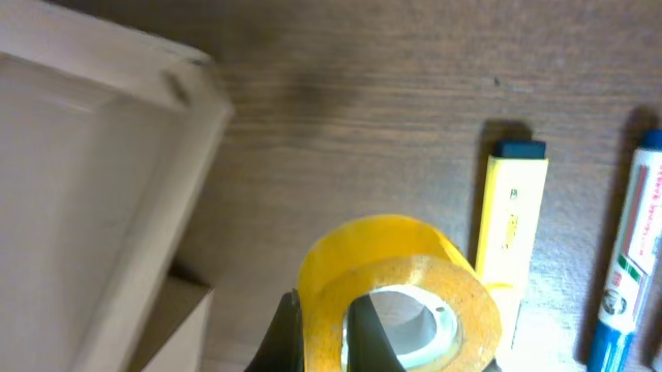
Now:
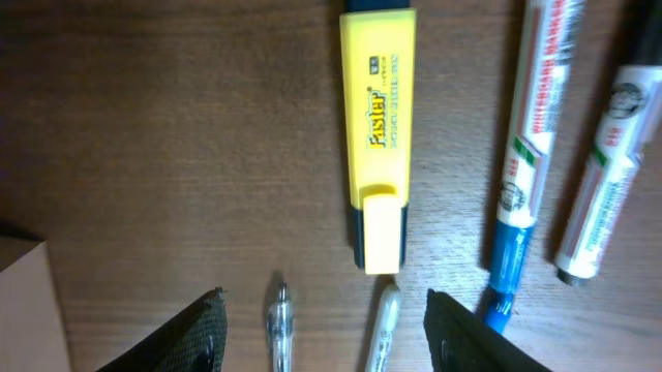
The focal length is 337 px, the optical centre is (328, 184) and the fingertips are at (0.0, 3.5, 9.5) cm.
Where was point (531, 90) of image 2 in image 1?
[637, 222]
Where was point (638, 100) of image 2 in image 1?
out of view
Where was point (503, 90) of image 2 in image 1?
[608, 217]
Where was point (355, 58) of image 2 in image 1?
[499, 187]
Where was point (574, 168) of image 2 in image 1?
out of view
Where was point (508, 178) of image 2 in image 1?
[611, 286]
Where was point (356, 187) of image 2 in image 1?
[483, 274]
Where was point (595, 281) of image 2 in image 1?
out of view
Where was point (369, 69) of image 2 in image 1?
[510, 196]
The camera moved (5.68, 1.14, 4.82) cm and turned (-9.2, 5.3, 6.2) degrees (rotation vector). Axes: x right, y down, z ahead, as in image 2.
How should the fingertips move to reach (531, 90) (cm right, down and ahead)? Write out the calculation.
In image 1: (637, 222)
Lens distortion: small
Without the rotation = (637, 222) rotated by (9.2, -5.3, -6.2) degrees = (584, 137)
Parallax in x = 584 − 531 = 53 px
Pixels from centre = 584 − 328 = 256 px
Depth = (focal length × move right − pixels from centre × move ahead) ÷ parallax = (337 × 5.68 − 256 × 4.82) ÷ 53 = (1914.16 − 1233.92) ÷ 53 = 680.24 ÷ 53 = 12.8 cm
Right of the camera = (x − centre x) × depth ÷ focal length = (531 − 328) × 12.8 ÷ 337 = 7.7 cm
Down from the camera = (y − centre y) × depth ÷ focal length = (90 − 184) × 12.8 ÷ 337 = -3.6 cm
Offset = (right, down, depth) − fingertips = (7.7, -3.6, 12.8) − (0.0, 3.5, 9.5) = (7.7, -7.1, 3.3) cm
Between the fingers? no
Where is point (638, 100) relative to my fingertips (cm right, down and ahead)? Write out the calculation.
In image 1: out of view, so can't triangulate
Depth by eye ≈ 12.2 cm
Right of the camera ≈ 11.4 cm
Down from the camera ≈ -3.1 cm
Offset = (right, down, depth) − fingertips = (11.4, -3.1, 12.2) − (0.0, 3.5, 9.5) = (11.4, -6.6, 2.7) cm
Between the fingers? no
